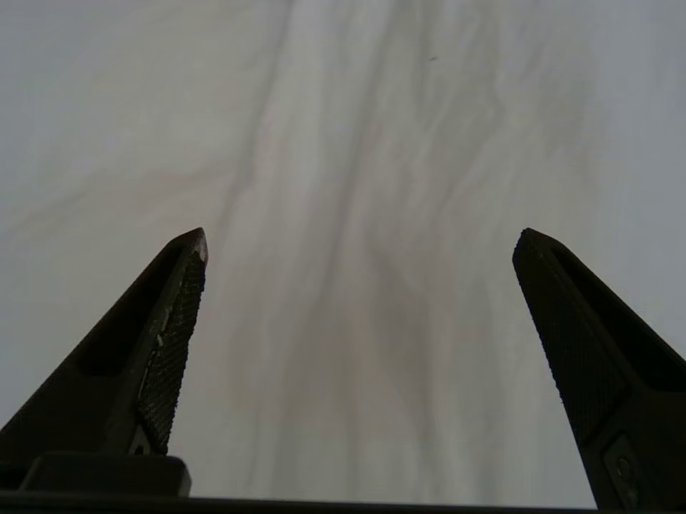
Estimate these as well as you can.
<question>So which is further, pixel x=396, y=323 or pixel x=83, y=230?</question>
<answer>Farther: pixel x=83, y=230</answer>
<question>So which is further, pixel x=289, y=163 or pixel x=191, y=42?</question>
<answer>Farther: pixel x=191, y=42</answer>
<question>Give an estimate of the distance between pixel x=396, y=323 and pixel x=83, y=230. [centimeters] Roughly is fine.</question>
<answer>Around 16 centimeters, point to point.</answer>
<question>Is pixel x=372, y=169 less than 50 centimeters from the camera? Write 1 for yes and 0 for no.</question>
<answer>1</answer>
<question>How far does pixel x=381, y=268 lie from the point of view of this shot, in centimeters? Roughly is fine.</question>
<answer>Approximately 20 centimeters.</answer>
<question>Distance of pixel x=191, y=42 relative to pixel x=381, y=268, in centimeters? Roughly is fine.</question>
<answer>~21 centimeters</answer>
